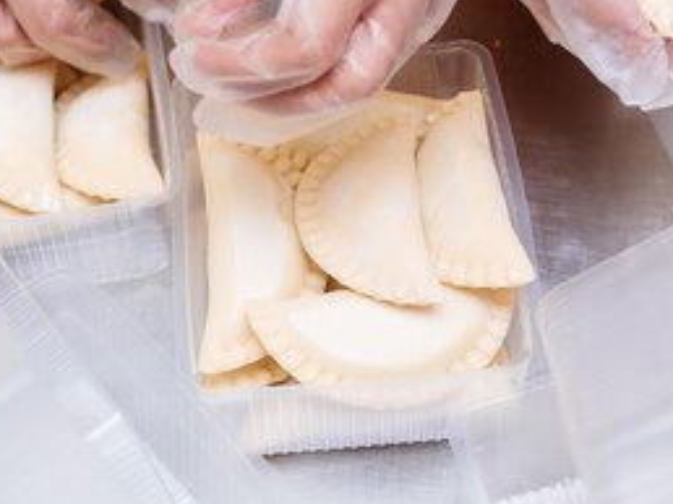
Roughly how far is the raw dumpling near (382, 335) from the point at (549, 453) in the actual scene? Give it in inches. -> 2.8
Roughly how far is the point at (236, 296) from the point at (3, 458) in the actual scene? Give it in inches. -> 4.9
How far from the camera would you say the raw dumpling near (382, 335) is? Give it in inches. -> 28.0
Which is closer to where the photo was taken from, the point at (3, 458) or the point at (421, 202)? -> point at (3, 458)
Depth to the point at (236, 296), please. Give it in inches. -> 28.4
What's the distance from my viewpoint to the point at (549, 453)? Give it in inches. -> 27.0
